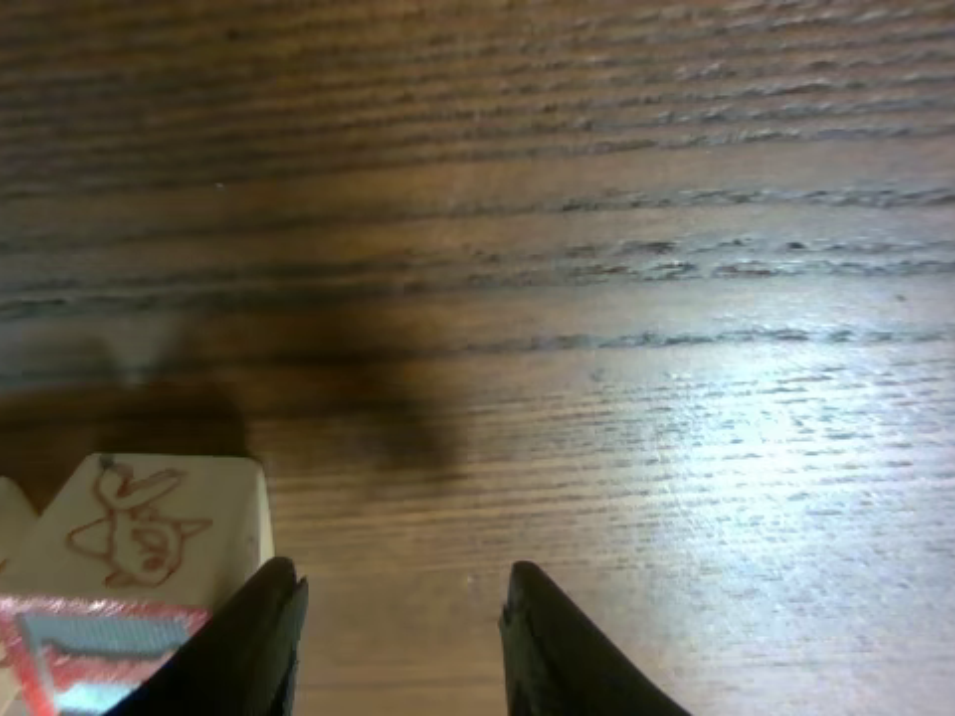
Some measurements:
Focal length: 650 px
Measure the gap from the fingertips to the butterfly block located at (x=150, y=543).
1.4 in
